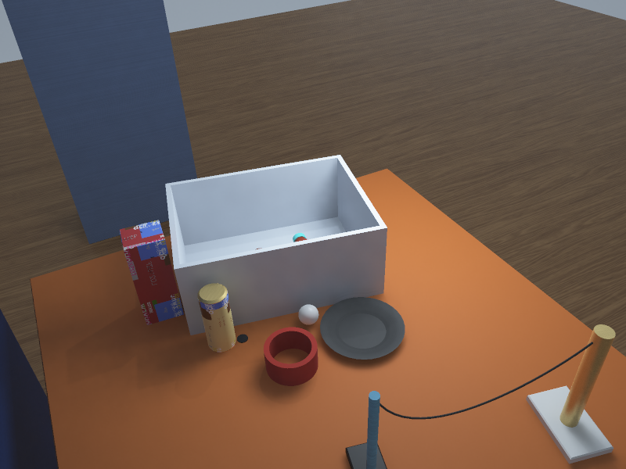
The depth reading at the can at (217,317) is 97.8 cm.
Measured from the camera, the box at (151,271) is 103.2 cm away.
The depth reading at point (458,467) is 83.9 cm.
